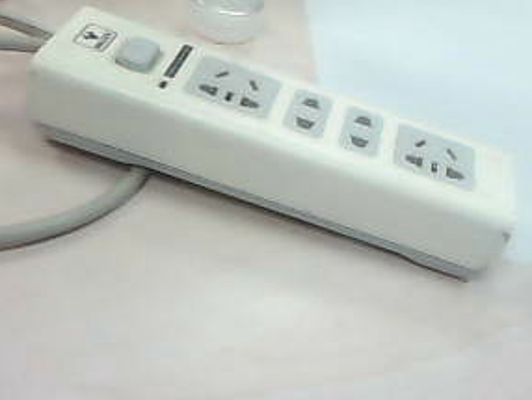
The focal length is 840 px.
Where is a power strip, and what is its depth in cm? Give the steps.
Pixel: (266, 131)
Edges: (32, 59), (514, 223)
Size in pixels = √((514 − 32)² + (223 − 59)²) = 509 px
Actual size ≈ 19.4 cm
Depth = focal length × actual size / size in pixels = 840 × 19.4 / 509 = 32.0 cm
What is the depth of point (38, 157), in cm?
33.7
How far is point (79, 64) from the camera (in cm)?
32.3
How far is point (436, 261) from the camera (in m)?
0.337
